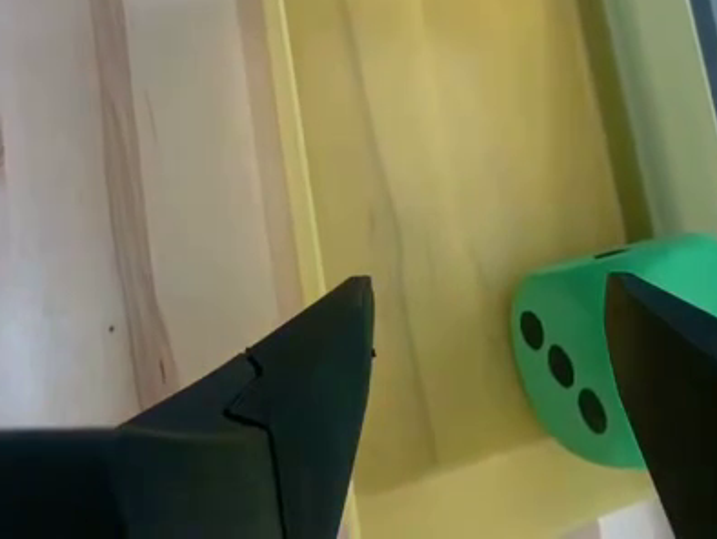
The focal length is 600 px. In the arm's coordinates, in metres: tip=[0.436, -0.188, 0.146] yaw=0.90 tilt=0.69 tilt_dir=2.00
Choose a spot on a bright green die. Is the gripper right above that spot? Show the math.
Bright green die: pixel (690, 264)
Where the gripper would land: (342, 336)
Offset right in the image ≈ 0.115 m
Offset up in the image ≈ 0.026 m
Image right, in the arm's axes = (cos(yaw), sin(yaw)) = (cos(0.90), sin(0.90)) = (0.622, 0.783)
Image up, in the arm's axes = (-sin(yaw), cos(yaw)) = (-0.783, 0.622)
Move = offset right × image right + offset up × image up = 0.115 × (0.622, 0.783) + 0.026 × (-0.783, 0.622) = (0.051, 0.106) m
Goal = tip + move = (0.436, -0.188) + (0.051, 0.106) = (0.487, -0.082) m
Length of the move = √(0.051² + 0.106²) = 0.118 m
Lined up (within 0.02 m)? 0.118 ≥ 0.02, so no
